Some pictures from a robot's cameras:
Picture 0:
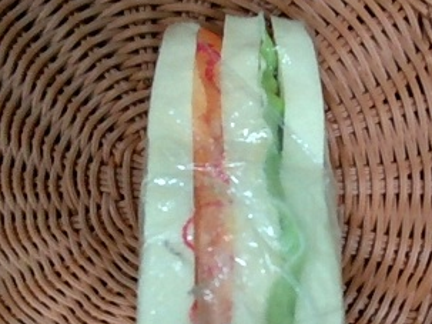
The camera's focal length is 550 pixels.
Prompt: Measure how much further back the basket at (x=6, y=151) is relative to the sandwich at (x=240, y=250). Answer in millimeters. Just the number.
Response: 98

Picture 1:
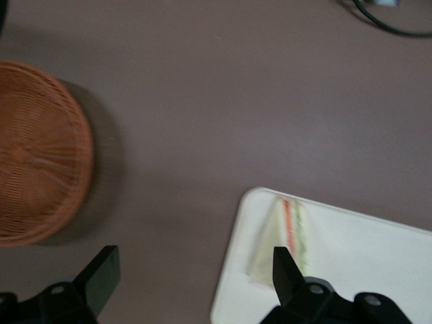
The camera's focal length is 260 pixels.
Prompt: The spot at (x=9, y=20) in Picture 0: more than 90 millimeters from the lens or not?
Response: yes

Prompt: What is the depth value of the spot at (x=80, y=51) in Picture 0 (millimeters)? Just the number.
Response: 220

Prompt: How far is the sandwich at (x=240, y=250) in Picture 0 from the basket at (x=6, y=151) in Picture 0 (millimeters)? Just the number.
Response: 132

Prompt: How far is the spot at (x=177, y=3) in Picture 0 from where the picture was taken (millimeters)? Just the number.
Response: 212

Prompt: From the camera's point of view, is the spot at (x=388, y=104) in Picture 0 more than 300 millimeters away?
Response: no

